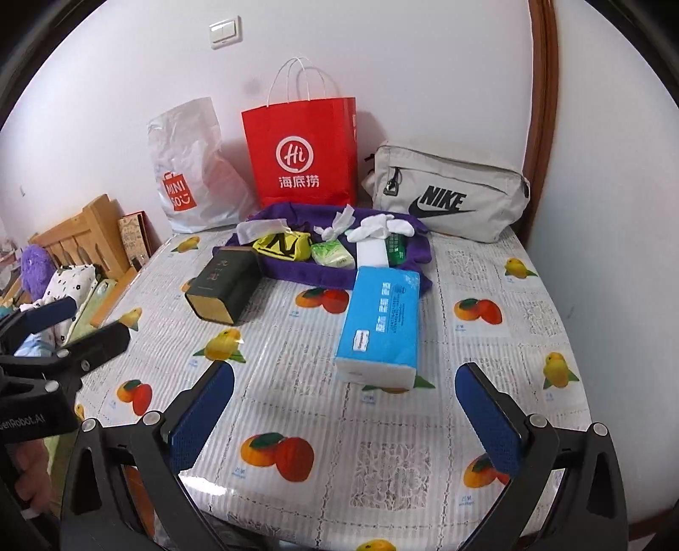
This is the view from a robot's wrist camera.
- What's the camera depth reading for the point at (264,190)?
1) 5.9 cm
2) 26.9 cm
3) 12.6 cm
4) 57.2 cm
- 4
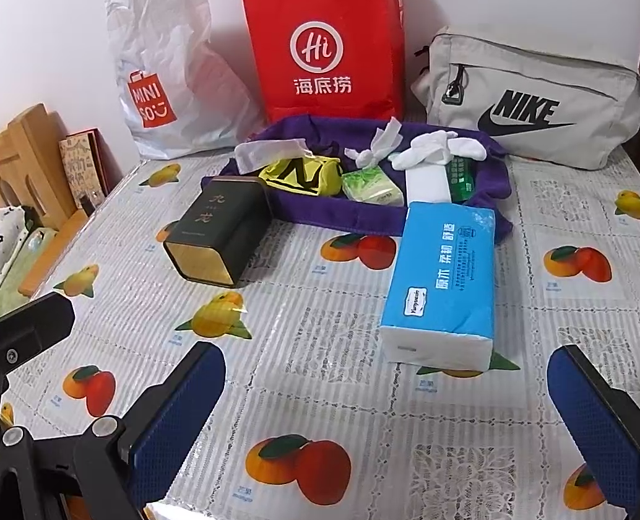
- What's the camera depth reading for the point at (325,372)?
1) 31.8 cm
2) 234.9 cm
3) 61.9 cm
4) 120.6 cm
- 1
